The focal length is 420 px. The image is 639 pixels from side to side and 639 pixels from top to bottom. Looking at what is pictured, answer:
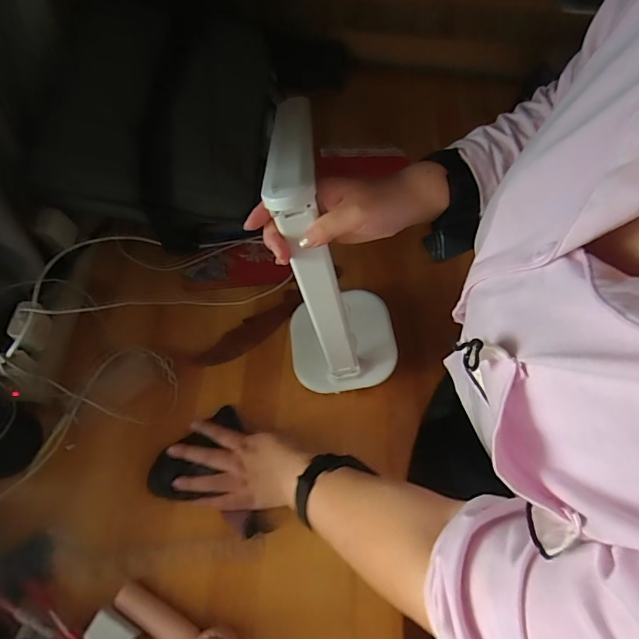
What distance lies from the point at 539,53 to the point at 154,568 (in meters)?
1.195

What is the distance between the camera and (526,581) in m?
0.245

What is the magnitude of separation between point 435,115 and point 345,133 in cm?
23.5

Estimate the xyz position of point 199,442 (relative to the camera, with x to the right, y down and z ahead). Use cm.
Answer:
(-15.3, 15.0, 56.4)

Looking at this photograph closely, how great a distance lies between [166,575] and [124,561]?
53 mm

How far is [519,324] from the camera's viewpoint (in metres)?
0.249

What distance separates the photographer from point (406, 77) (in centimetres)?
86.6

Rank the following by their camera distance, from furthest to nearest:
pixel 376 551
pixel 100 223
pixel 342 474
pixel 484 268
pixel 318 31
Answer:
pixel 318 31 → pixel 100 223 → pixel 342 474 → pixel 376 551 → pixel 484 268

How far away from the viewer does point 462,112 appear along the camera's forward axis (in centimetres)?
100.2

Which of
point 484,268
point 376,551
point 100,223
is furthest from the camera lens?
point 100,223

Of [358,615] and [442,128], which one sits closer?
[358,615]

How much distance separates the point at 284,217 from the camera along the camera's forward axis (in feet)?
1.152

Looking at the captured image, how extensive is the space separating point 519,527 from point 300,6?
0.728 metres

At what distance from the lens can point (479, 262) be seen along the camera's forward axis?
30.5 centimetres

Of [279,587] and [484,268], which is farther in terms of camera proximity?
[279,587]

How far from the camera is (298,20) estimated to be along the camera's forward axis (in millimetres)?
658

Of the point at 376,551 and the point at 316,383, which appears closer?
the point at 376,551

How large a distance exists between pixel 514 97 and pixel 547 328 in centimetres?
101.7

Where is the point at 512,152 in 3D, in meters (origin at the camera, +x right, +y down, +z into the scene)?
(0.178, -0.157, 0.368)

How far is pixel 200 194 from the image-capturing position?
1.892ft

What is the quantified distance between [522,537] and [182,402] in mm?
457

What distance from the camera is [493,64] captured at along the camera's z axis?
2.927 ft

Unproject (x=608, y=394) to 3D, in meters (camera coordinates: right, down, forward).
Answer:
(0.132, 0.032, 0.200)
